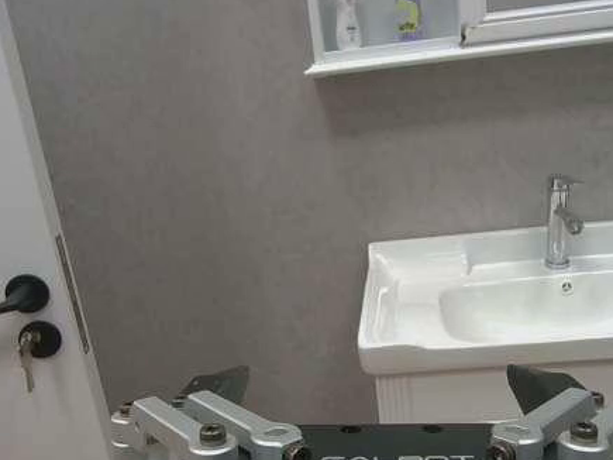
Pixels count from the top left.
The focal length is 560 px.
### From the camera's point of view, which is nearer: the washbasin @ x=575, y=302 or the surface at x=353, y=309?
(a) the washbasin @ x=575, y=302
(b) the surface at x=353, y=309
a

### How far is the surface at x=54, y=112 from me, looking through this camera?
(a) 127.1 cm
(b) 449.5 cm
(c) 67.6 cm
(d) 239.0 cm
a

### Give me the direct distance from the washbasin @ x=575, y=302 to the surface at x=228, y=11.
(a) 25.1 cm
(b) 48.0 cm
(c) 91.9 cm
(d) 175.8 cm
c

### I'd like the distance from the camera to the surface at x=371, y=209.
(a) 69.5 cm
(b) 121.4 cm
b

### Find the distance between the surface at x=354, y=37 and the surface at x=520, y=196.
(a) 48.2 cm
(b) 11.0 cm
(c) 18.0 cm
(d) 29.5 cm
a

